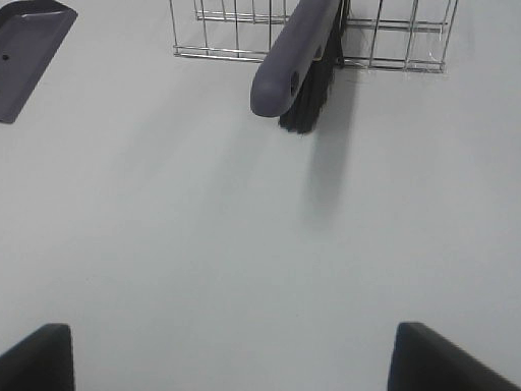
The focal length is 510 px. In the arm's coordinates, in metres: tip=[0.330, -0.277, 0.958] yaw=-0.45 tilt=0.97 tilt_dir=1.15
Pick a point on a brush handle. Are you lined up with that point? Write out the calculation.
Brush handle: at (287, 56)
Going straight down, the gripper lands: below the picture
Offset right in the picture ≈ 0.037 m
Offset up in the picture ≈ 0.241 m
Picture right, in the arm's axes = (cos(yaw), sin(yaw)) = (cos(-0.45), sin(-0.45)) = (0.900, -0.435)
Picture up, in the arm's axes = (-sin(yaw), cos(yaw)) = (0.435, 0.900)
Move = offset right × picture right + offset up × picture up = 0.037 × (0.900, -0.435) + 0.241 × (0.435, 0.900) = (0.138, 0.201) m
Goal = tip + move = (0.330, -0.277) + (0.138, 0.201) = (0.468, -0.076) m
Length of the move = √(0.138² + 0.201²) = 0.244 m
Lined up (within 0.02 m)? 0.244 ≥ 0.02, so no
